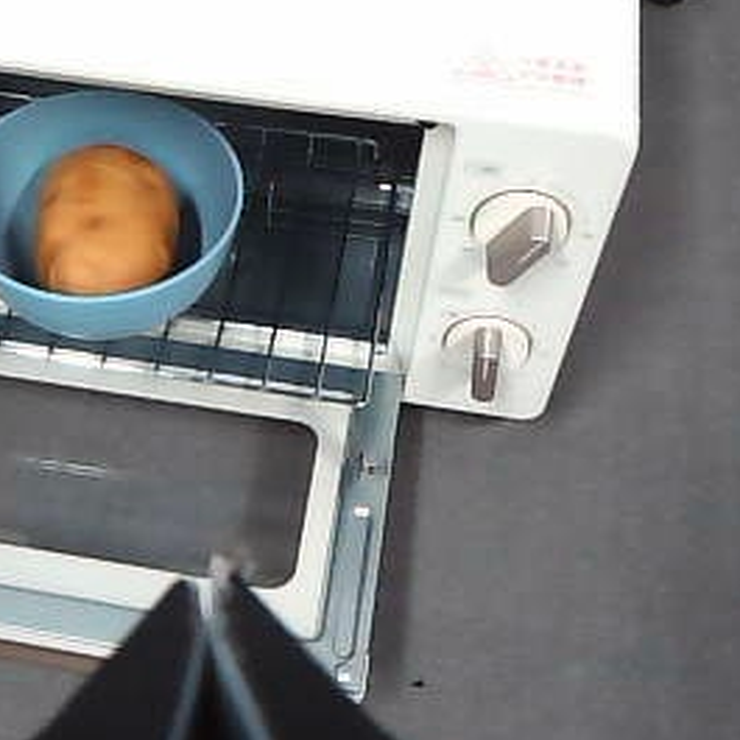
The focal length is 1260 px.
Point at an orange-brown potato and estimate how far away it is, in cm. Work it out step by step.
Location: (104, 241)
Opposite edges: (40, 219), (177, 219)
Span in pixels = 177 - 40 = 137 px
Actual span ~ 5.5 cm
Depth = focal length * actual span / span in pixels = 1260 * 5.5 / 137 = 50.6 cm
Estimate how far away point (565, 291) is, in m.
0.504
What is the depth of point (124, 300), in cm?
47.7
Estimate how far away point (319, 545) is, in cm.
56.6
